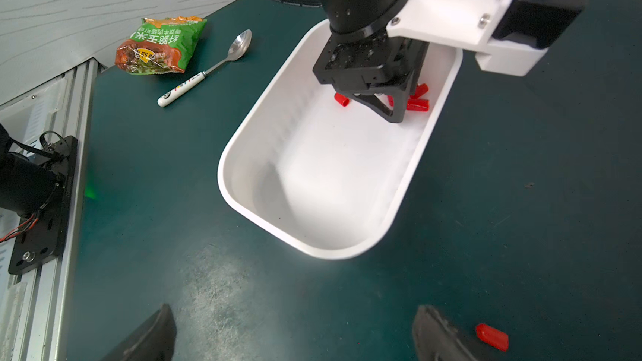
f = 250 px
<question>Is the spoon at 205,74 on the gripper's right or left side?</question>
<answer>Left</answer>
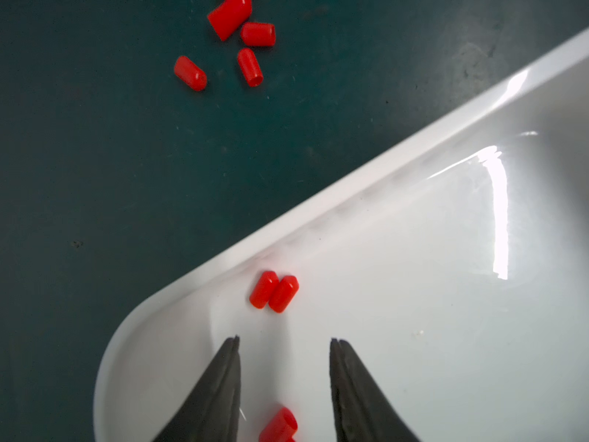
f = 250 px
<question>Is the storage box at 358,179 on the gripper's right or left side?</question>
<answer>Right</answer>
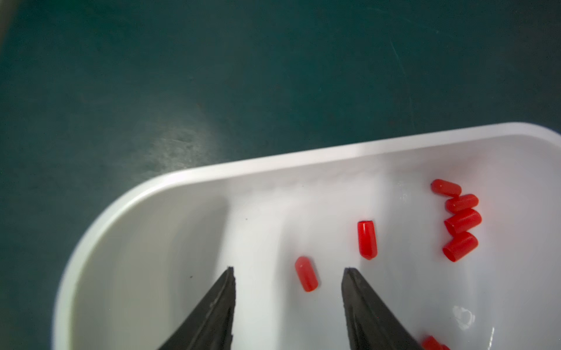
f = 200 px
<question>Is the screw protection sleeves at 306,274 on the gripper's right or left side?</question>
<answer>Right</answer>
